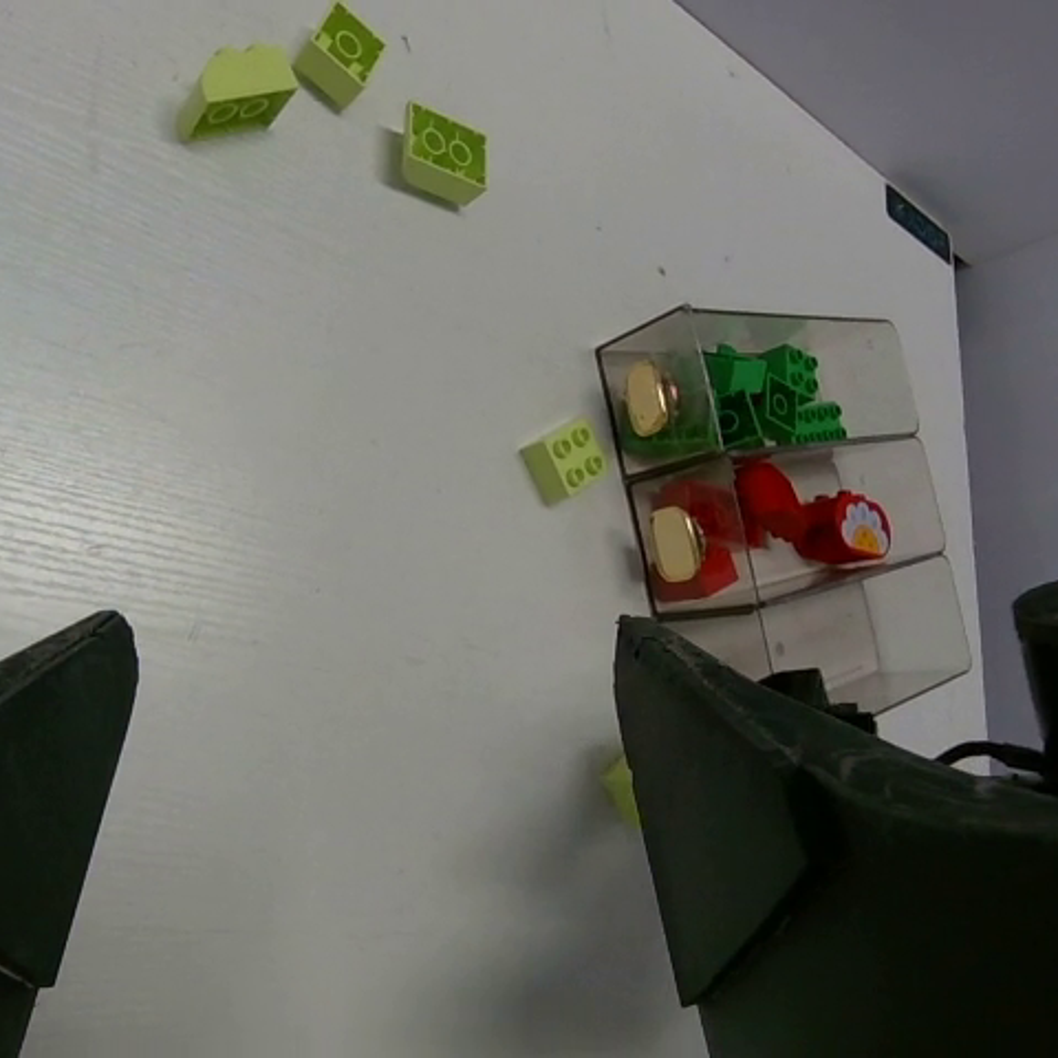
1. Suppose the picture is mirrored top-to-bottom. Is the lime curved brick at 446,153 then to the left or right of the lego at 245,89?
right
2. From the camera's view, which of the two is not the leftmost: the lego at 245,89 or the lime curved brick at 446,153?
the lime curved brick
